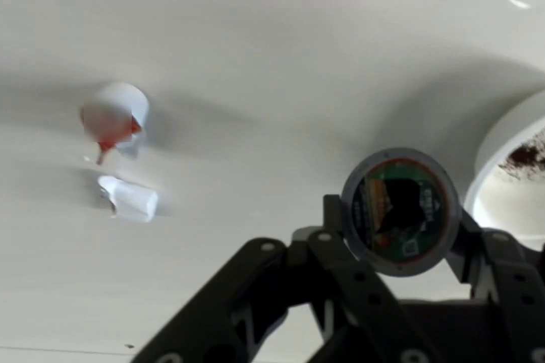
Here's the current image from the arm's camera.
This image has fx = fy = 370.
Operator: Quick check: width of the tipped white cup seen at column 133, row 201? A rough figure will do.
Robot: Approx. 3 centimeters.
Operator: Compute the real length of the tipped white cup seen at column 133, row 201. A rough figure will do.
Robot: Approx. 4 centimeters.
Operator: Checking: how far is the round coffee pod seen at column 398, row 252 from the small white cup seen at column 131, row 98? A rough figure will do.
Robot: Approx. 19 centimeters.
